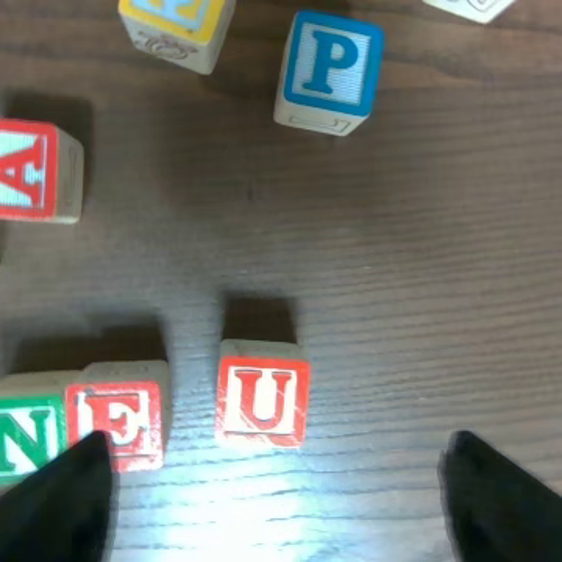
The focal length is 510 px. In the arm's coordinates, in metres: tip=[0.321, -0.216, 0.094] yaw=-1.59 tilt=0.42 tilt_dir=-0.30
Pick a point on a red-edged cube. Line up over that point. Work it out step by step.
Red-edged cube: pixel (263, 387)
Going straight down, the gripper lands at: (244, 371)
Offset right in the image: about 0.006 m
Offset up in the image: about -0.006 m
Image right, in the arm's axes = (cos(yaw), sin(yaw)) = (cos(-1.59), sin(-1.59)) = (-0.019, -1.000)
Image up, in the arm's axes = (-sin(yaw), cos(yaw)) = (1.000, -0.019)
Move = offset right * image right + offset up * image up = 0.006 * (-0.019, -1.000) + (-0.006) * (1.000, -0.019) = (-0.006, -0.006) m
New position = tip + move = (0.321, -0.216) + (-0.006, -0.006) = (0.315, -0.222) m
Distance to move = sqrt((-0.006)^2 + (-0.006)^2) = 0.008 m
Lined up to begin with (within 0.02 m)? 0.008 < 0.02, so yes
